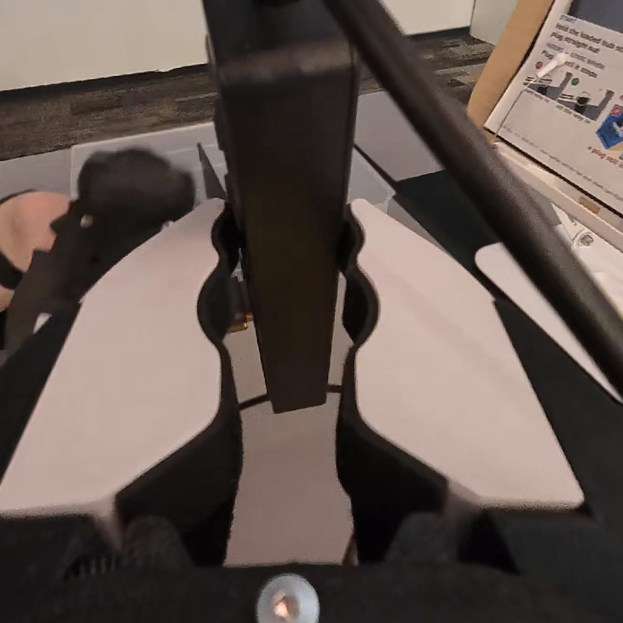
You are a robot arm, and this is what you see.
deeper of the point at x=491, y=240 and the point at x=378, y=305 - the point at x=491, y=240
the point at x=444, y=411 vs the point at x=614, y=186 nearer camera - the point at x=444, y=411
3D distance between the point at x=238, y=53 and the point at x=491, y=240 - 571mm
line length the point at x=614, y=186 to the point at x=444, y=411 - 391mm
the point at x=238, y=53 vs the point at x=66, y=96 nearer camera - the point at x=238, y=53
the point at x=377, y=4 depth - 54mm
